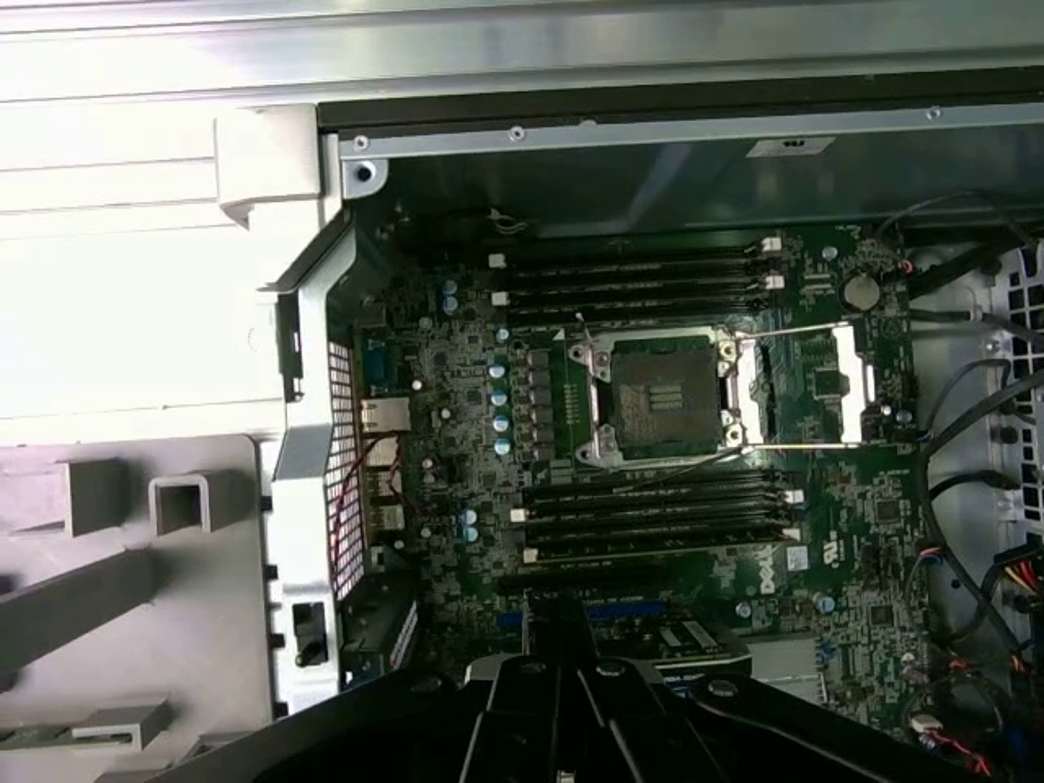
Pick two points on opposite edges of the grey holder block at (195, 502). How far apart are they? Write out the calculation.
Actual span ~ 4.4 cm
Edge pixels: (149, 506), (238, 500)
Span in pixels = sqrt((238 - 149)**2 + (506 - 500)**2) = 89 px
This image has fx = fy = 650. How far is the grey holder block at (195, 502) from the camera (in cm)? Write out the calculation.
Depth = focal length * actual span / span in pixels = 650 * 4.4 / 89 = 32.1 cm
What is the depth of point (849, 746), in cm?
8.7
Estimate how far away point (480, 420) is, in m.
0.355
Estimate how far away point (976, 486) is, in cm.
37.4
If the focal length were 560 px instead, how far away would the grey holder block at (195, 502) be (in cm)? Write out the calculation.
Depth = focal length * actual span / span in pixels = 560 * 4.4 / 89 = 27.7 cm
